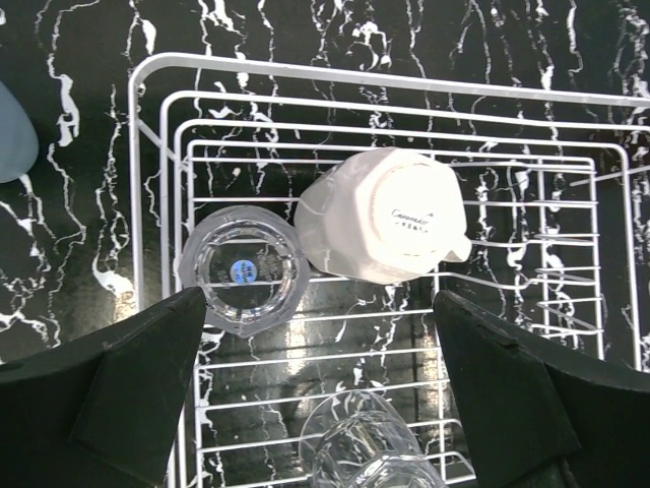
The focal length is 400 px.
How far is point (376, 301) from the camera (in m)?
0.334
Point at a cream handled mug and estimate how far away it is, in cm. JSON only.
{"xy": [380, 219], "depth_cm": 19.1}
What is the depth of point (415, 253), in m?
0.197
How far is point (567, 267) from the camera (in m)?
0.384
